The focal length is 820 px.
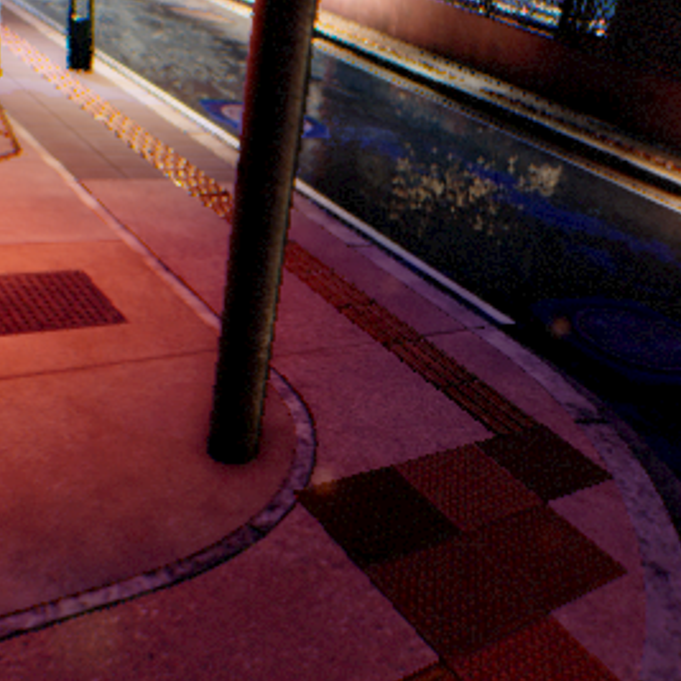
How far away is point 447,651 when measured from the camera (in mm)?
2654

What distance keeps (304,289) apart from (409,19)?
1440 cm

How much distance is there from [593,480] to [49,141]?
5283 millimetres

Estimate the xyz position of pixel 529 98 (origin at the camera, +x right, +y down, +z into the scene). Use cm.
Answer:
(355, -445, 1504)

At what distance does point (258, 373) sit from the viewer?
329cm

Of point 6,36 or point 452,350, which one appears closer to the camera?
point 452,350

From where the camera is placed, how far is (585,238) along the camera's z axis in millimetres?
8212

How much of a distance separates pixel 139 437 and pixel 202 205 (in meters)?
3.11

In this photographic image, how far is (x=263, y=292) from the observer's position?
10.3 ft

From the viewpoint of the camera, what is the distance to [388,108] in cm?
1246

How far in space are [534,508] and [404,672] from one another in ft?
3.77

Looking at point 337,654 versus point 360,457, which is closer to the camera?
point 337,654

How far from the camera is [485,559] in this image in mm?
3106

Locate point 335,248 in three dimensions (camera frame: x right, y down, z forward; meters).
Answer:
(0.00, -0.65, 5.99)

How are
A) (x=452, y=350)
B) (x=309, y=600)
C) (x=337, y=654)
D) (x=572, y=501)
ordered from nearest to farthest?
(x=337, y=654)
(x=309, y=600)
(x=572, y=501)
(x=452, y=350)

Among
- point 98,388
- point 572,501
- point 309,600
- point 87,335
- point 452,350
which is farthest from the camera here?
point 452,350

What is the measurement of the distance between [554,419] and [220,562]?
81.3 inches

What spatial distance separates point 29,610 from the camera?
8.62 ft

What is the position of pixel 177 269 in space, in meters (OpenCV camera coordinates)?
(-0.95, -0.42, 5.18)

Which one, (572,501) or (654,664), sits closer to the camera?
(654,664)

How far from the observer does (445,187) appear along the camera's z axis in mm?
8965

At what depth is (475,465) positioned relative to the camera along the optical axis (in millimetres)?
3701

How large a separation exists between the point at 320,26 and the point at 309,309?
47.7ft
